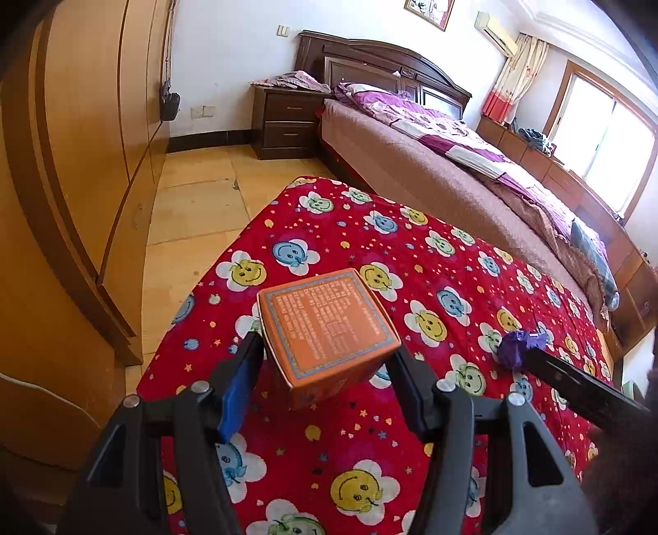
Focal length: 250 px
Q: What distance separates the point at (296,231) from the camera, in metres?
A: 0.228 metres
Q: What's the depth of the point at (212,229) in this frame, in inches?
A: 40.2 inches
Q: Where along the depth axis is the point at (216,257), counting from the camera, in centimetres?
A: 91.6 centimetres
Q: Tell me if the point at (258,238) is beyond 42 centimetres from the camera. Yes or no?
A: no
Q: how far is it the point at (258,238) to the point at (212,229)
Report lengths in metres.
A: 0.935 metres
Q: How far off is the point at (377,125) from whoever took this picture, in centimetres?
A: 116.5 centimetres
